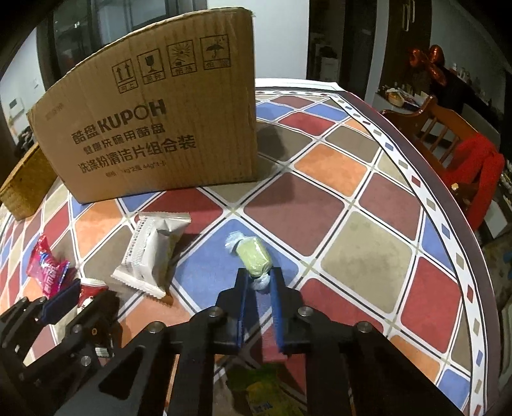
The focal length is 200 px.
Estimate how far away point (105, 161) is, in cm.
13.7
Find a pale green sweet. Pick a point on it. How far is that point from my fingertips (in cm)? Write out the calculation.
Where the fingertips would meet: pixel (260, 274), depth ≈ 12.9 cm
Pale green sweet: pixel (251, 252), depth ≈ 12.7 cm
Forward = object depth - fingertip depth = 12.7 - 12.9 = -0.2 cm
Right of the fingertips ≈ -0.6 cm
Down from the fingertips ≈ -1.6 cm
Distance = √(forward² + right² + down²) = √((-0.2)² + (-0.6)² + (-1.6)²) = 1.7 cm
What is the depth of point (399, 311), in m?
0.10
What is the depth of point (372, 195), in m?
0.17
